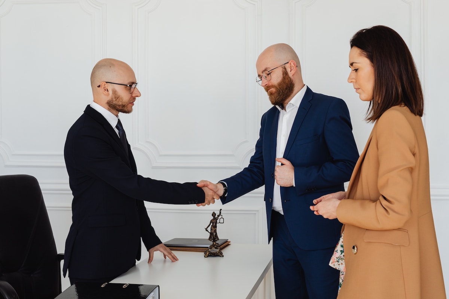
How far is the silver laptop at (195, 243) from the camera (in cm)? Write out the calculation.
Edge pixels: (164, 242), (223, 243)
Real span ≈ 36.0 cm
Apparent span = √((223 - 164)² + (243 - 242)²) = 59 px
Focal length ≈ 410 px
Depth = focal length × real span / apparent span = 410 × 36.0 / 59 = 250.2 cm
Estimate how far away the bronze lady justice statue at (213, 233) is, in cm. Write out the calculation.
Edge pixels: (214, 211), (213, 256)
Real span ≈ 25.1 cm
Apparent span = √((214 - 213)² + (256 - 211)²) = 45 px
Depth = focal length × real span / apparent span = 410 × 25.1 / 45 = 228.7 cm
